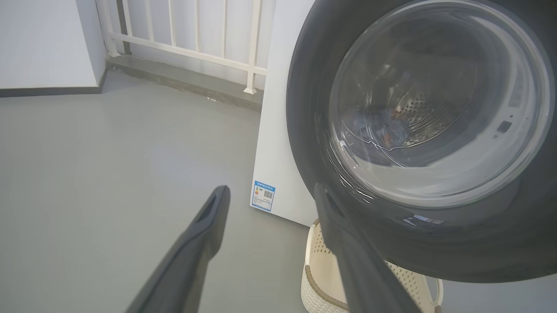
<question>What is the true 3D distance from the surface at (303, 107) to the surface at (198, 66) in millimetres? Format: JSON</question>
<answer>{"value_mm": 1187}</answer>
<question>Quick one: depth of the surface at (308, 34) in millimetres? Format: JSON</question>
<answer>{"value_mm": 390}</answer>
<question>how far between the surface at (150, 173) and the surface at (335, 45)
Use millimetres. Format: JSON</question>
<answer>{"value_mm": 760}</answer>
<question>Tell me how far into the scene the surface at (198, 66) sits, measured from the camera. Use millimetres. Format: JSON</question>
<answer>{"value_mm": 1389}</answer>
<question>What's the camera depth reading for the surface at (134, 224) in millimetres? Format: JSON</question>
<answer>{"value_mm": 606}</answer>
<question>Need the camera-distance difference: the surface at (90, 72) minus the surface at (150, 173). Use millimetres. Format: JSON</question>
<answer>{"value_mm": 350}</answer>
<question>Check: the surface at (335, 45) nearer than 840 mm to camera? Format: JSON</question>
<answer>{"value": true}</answer>
